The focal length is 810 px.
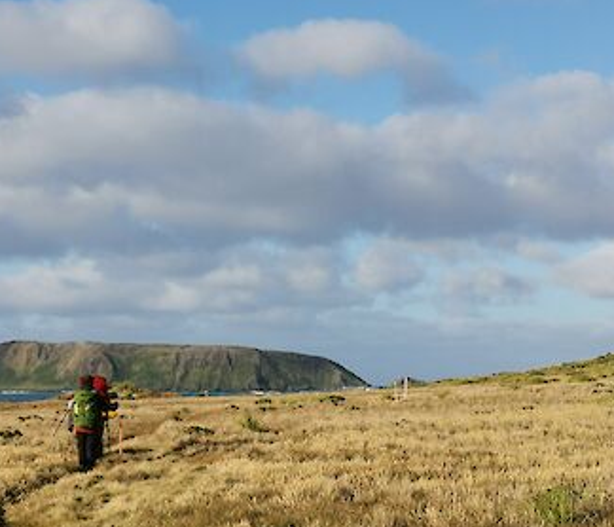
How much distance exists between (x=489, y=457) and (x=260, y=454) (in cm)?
694

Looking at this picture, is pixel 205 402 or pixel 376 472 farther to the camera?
pixel 205 402

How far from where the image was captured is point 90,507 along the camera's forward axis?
53.2 feet

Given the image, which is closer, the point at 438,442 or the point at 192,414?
the point at 438,442

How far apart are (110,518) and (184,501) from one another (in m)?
1.38

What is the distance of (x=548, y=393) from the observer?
46.8 meters

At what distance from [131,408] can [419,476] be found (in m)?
41.3

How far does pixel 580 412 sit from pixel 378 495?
2004 cm

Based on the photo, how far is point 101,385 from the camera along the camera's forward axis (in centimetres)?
2435

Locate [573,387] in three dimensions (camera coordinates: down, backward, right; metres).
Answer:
(7.79, -50.52, 16.52)

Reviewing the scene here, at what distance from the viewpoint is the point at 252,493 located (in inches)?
604

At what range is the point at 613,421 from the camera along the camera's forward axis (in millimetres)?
27828

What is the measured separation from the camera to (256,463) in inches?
783

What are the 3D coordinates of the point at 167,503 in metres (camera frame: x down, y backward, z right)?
(4.49, -14.77, -2.61)

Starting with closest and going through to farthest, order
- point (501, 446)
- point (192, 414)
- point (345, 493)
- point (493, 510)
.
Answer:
point (493, 510), point (345, 493), point (501, 446), point (192, 414)

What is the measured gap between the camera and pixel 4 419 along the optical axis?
49.6 m

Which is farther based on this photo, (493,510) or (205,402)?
(205,402)

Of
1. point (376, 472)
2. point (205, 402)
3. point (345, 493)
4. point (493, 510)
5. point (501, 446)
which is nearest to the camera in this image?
point (493, 510)

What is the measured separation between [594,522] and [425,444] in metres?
12.2

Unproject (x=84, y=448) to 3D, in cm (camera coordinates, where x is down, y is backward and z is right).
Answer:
(521, -2225, -626)

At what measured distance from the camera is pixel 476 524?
11639 millimetres

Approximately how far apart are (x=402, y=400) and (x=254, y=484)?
34857 millimetres

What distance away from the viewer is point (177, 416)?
44.5 metres
